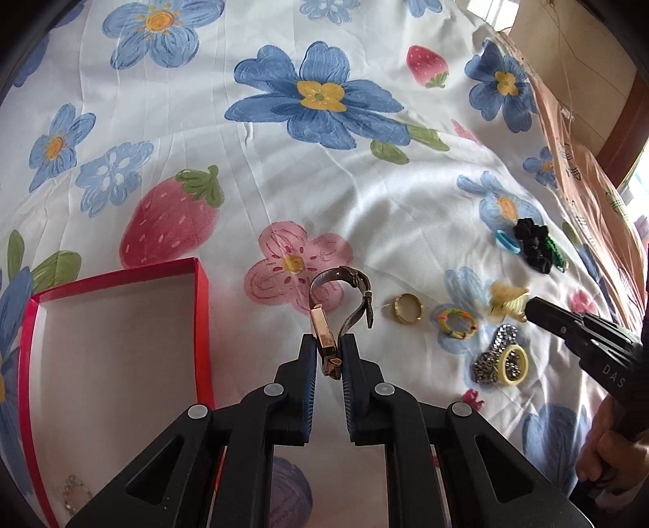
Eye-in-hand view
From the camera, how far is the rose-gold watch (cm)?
It's about 12.1 cm away.
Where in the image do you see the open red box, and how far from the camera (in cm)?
[201, 284], 14.1 cm
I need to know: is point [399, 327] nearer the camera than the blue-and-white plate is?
This photo doesn't show any blue-and-white plate.
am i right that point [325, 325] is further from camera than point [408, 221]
no
